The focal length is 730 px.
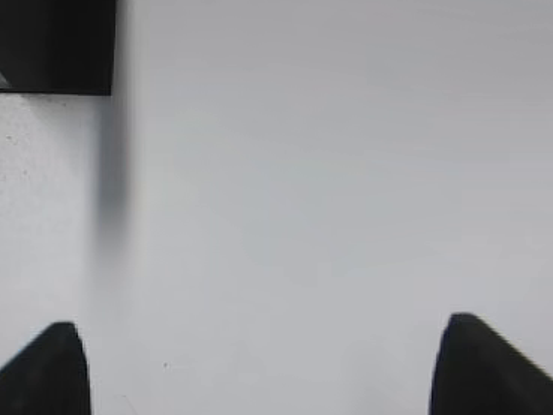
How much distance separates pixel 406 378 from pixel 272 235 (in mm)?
96

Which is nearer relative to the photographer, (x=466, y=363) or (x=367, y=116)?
(x=466, y=363)

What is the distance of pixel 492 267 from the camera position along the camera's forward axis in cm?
36.7

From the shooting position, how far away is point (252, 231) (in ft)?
1.203

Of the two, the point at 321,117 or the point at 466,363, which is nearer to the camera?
the point at 466,363

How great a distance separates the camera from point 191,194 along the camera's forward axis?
1.212ft

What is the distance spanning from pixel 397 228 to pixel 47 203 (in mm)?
176

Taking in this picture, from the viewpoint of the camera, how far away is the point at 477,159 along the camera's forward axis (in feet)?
1.235

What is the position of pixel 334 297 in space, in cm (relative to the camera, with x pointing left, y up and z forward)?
(-2.9, -4.4, 36.2)

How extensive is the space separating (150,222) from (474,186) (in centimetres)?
16.4

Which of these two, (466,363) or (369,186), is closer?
(466,363)

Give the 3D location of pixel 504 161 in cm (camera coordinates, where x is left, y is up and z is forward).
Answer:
(-11.6, 2.4, 37.7)

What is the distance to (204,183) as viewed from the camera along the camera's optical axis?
0.370 meters

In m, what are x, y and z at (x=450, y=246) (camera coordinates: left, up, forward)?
(-0.087, -0.020, 0.368)

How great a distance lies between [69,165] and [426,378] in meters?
0.206

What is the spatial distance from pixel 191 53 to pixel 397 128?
114 millimetres

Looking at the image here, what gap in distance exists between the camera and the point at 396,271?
36.5 cm

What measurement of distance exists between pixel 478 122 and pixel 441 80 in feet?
0.095

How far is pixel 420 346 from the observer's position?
0.359 meters

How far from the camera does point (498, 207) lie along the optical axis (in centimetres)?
37.2

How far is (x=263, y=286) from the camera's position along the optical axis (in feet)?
1.187
